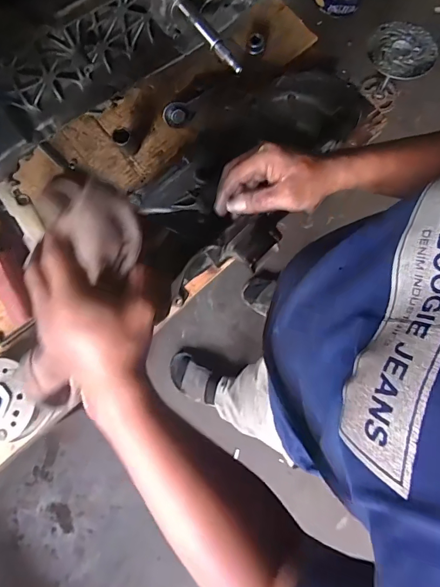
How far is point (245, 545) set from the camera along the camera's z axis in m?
0.348

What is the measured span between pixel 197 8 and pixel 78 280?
1.022ft

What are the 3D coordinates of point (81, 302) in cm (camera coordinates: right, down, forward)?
(-10.9, 0.3, 32.7)

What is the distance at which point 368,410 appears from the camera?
25.2 cm

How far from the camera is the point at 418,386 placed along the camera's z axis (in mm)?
228

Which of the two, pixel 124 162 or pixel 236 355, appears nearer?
pixel 124 162

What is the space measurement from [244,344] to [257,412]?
0.611 m

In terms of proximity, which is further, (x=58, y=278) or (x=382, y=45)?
(x=382, y=45)

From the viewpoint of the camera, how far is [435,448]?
0.215 meters

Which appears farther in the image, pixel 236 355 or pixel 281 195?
pixel 236 355

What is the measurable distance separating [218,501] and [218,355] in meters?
0.994

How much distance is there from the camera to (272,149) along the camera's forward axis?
0.394m

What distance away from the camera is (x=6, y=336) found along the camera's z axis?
2.092 feet

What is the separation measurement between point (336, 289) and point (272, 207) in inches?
4.51

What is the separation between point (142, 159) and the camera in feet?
2.109

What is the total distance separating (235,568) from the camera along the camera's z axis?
13.59 inches

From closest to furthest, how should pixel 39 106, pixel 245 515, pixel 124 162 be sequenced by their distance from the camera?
pixel 245 515 → pixel 39 106 → pixel 124 162

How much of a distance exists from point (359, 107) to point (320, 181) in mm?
243

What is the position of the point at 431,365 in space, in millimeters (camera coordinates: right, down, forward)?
(112, 35, 226)

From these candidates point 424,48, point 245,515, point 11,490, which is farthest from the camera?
point 11,490

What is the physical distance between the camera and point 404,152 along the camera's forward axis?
40.1cm

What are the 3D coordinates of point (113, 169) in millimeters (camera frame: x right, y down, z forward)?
(-177, -210, 640)

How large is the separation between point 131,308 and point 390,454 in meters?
0.205
